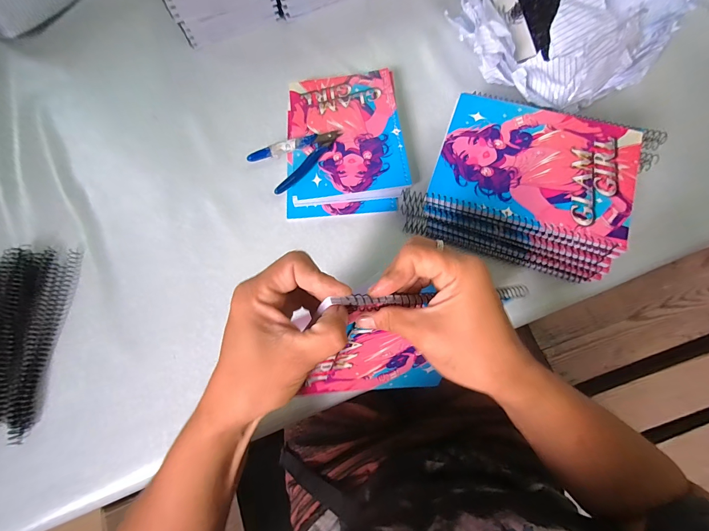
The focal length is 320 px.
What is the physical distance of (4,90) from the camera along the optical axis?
53.7cm

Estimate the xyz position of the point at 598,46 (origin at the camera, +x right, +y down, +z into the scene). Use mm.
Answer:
(286, -257, 380)

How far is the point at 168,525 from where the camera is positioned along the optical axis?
0.21 metres

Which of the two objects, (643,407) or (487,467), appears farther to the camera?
(643,407)

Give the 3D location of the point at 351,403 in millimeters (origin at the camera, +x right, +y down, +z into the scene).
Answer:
(-4, 207, 487)

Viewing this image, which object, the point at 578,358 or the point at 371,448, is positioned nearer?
the point at 371,448

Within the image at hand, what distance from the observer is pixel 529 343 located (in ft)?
3.17

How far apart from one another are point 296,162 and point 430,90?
0.24 meters

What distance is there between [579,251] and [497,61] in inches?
10.81

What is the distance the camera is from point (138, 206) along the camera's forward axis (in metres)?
0.44

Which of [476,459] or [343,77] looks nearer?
[476,459]

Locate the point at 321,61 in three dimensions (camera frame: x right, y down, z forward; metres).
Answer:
(-0.053, -0.330, 0.526)

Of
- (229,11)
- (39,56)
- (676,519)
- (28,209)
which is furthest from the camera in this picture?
(39,56)

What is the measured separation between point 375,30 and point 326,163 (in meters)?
0.29

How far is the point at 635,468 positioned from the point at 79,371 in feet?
1.79

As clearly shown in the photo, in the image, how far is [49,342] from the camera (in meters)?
0.40

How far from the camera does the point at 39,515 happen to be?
0.34 metres

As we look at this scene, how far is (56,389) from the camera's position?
1.234 ft

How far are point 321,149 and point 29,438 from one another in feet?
1.56

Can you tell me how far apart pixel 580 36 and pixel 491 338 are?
40.3cm

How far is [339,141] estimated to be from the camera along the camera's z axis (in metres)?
0.43

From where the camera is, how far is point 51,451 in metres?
0.36

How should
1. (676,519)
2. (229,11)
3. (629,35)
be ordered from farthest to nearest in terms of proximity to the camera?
1. (229,11)
2. (629,35)
3. (676,519)
